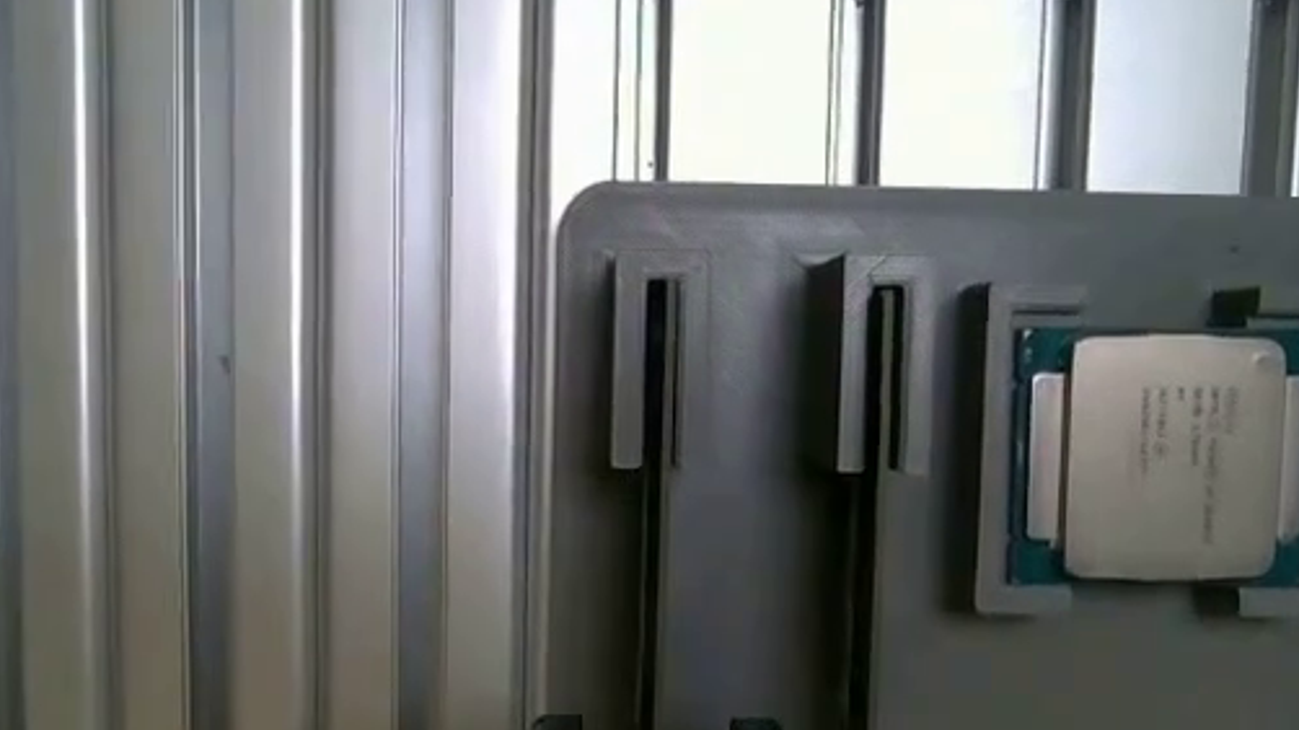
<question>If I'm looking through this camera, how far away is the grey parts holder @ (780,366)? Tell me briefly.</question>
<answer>The camera is 184 millimeters from the grey parts holder @ (780,366).</answer>
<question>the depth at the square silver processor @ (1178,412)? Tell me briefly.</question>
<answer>I'd say 172 millimeters.</answer>
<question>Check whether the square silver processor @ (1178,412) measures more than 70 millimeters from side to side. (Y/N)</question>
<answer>N.</answer>
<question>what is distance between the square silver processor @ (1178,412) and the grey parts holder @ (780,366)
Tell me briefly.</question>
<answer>Approximately 67 millimeters.</answer>
